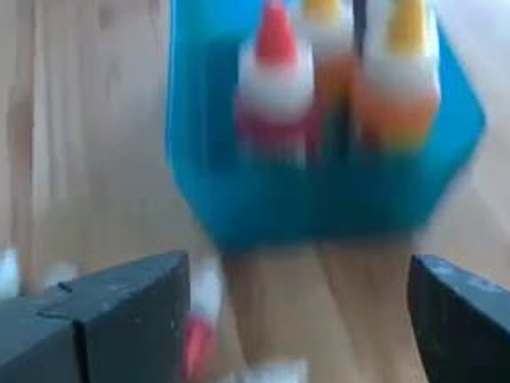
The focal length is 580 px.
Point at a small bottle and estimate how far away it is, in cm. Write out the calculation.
Position in the image: (274, 99)
Edges: (239, 77), (313, 77)
Size in the image = 313 − 239 = 74 px
Physical size ≈ 2.6 cm
Depth = focal length × physical size ÷ size in the image = 580 × 2.6 ÷ 74 = 20.4 cm
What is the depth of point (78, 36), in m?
0.387
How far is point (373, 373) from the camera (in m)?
0.229
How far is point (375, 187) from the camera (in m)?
0.232
